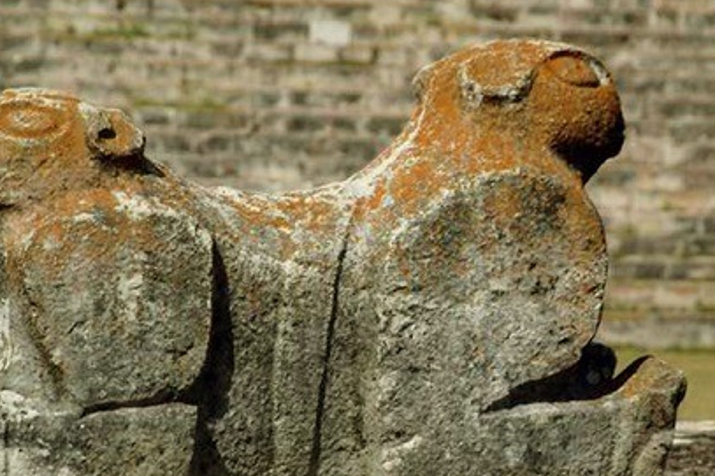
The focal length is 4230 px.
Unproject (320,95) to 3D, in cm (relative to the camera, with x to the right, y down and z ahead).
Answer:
(-30, -117, 3463)

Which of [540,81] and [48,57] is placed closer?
[540,81]

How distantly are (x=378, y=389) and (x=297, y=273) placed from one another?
460 millimetres

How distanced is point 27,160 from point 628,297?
17.4 meters

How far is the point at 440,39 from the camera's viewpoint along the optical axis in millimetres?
36232

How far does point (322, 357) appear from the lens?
1379 cm

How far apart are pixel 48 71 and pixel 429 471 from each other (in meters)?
21.1

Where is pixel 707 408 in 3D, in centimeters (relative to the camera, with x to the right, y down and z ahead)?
(189, 92, 2282)

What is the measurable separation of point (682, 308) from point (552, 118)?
16521 millimetres

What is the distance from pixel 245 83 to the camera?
34.9m

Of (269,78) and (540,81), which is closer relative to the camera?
(540,81)

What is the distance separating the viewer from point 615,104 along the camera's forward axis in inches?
574

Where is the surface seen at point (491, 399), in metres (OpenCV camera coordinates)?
(0.44, 0.53, 13.81)

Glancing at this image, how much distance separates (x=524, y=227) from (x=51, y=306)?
171cm

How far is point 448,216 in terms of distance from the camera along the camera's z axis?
1386cm

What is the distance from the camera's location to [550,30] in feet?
119

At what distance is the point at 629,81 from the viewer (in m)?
35.2

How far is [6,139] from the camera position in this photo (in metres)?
13.5

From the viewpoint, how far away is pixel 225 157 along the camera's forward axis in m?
33.2

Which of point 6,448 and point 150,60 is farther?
point 150,60

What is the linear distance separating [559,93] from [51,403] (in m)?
2.20
